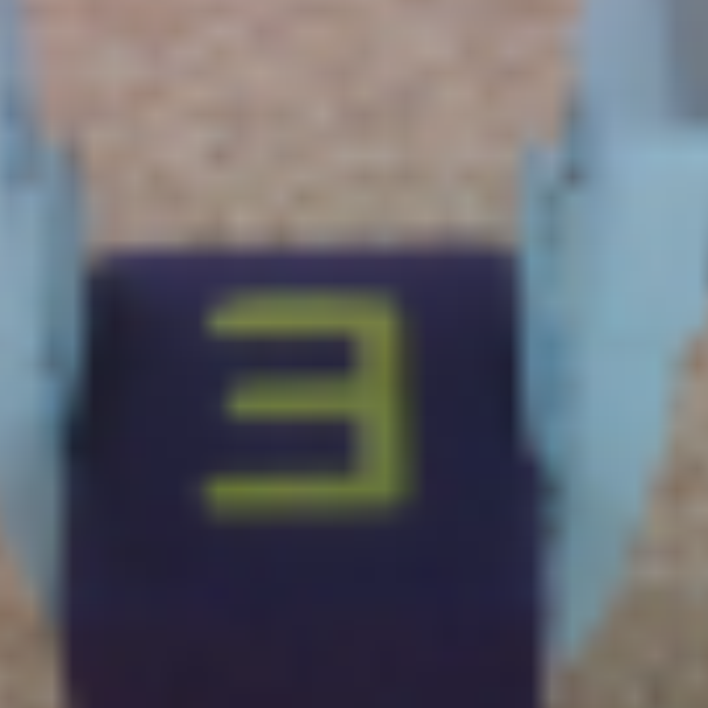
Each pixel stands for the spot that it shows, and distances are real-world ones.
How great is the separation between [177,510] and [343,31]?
12.1cm

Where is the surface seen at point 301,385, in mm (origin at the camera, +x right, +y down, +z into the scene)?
(-4, 3, 183)

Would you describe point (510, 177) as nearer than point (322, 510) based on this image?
No

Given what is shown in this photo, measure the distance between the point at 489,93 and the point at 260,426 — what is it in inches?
4.15

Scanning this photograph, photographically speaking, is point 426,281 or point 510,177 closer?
point 426,281

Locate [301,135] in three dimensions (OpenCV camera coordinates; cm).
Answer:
(-0.6, -2.7, 27.0)

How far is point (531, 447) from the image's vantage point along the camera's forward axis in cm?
18.0

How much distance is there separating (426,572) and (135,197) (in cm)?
10.1

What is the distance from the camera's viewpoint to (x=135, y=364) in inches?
7.28

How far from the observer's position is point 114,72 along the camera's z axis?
27.6cm

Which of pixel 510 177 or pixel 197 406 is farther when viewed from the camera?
pixel 510 177

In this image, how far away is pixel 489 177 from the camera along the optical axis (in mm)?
266

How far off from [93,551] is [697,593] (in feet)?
0.250

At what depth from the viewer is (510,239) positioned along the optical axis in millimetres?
258

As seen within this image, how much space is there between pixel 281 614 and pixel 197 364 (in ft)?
0.083

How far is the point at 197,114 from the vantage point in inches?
10.70

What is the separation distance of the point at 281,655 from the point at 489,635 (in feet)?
0.055

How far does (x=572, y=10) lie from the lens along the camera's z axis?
11.29 inches

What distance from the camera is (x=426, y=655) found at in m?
0.174

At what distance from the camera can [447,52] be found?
0.921 ft

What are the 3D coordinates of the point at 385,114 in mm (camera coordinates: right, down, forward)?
(4, -29, 273)
